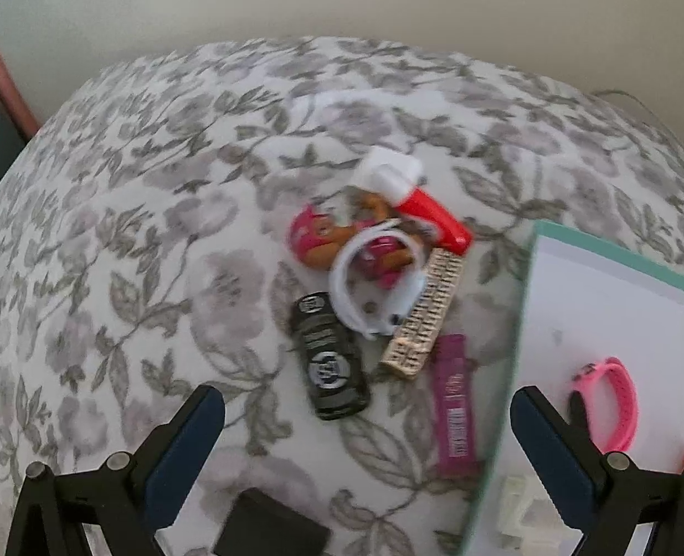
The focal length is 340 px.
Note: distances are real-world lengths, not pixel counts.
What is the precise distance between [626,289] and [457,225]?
0.469 ft

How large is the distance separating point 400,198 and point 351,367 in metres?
0.10

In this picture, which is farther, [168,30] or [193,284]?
[168,30]

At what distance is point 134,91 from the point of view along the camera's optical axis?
0.41 metres

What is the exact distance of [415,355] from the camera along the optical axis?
0.584 feet

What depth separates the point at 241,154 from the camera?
27.4 cm

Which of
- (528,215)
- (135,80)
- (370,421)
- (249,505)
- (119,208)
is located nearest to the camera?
(249,505)

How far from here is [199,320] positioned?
0.22m

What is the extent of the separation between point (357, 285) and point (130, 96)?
0.49 meters

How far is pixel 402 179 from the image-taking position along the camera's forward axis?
0.20 m

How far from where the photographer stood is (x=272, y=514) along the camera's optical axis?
133 mm

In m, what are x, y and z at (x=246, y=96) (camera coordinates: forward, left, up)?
(0.337, 0.110, 0.205)

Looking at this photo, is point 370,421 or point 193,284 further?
point 193,284

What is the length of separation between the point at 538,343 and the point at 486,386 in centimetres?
4.4

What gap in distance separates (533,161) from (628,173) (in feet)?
0.40

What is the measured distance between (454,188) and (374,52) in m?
0.24

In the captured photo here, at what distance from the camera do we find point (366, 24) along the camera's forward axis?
37.9 centimetres

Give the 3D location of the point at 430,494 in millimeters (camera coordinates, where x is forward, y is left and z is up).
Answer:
(154, -47, -118)

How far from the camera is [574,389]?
0.15 metres

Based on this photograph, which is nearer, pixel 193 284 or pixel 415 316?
pixel 415 316

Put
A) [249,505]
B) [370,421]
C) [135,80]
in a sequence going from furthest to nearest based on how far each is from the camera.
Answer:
[135,80] > [370,421] > [249,505]

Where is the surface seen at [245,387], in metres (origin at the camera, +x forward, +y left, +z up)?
(0.193, 0.059, -0.066)

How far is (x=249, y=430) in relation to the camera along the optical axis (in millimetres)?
181
